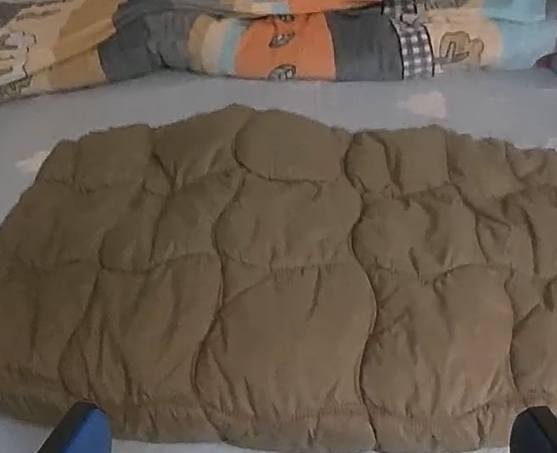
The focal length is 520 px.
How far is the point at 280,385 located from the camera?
0.30 m

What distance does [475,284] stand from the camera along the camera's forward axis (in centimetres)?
33.3

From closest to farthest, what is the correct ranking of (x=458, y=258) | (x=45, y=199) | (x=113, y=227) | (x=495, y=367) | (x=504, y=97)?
1. (x=495, y=367)
2. (x=458, y=258)
3. (x=113, y=227)
4. (x=45, y=199)
5. (x=504, y=97)

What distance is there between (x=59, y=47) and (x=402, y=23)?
64.4 centimetres

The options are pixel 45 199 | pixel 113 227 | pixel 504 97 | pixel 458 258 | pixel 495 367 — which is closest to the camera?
pixel 495 367

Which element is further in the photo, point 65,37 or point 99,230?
point 65,37

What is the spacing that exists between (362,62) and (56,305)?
0.69 m

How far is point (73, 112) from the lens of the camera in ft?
2.84

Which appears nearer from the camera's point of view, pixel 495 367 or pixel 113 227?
pixel 495 367

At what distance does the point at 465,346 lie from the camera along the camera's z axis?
29.9 cm

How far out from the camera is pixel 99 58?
916 mm

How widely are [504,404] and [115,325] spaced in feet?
0.83

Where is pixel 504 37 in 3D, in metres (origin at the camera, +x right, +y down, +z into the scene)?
(0.404, -0.349, 0.841)

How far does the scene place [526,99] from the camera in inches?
32.65

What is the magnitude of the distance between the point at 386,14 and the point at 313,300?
0.76 meters

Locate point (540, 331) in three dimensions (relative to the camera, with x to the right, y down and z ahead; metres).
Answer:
(0.173, 0.068, 0.310)

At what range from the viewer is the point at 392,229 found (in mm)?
371

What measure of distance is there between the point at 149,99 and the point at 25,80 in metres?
0.28

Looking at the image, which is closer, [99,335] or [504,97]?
[99,335]

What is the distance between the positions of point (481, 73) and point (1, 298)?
88.0 cm

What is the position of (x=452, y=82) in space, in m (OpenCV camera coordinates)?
(0.309, -0.264, 0.879)

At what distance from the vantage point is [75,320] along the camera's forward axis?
0.34 meters

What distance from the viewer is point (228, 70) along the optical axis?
0.91m
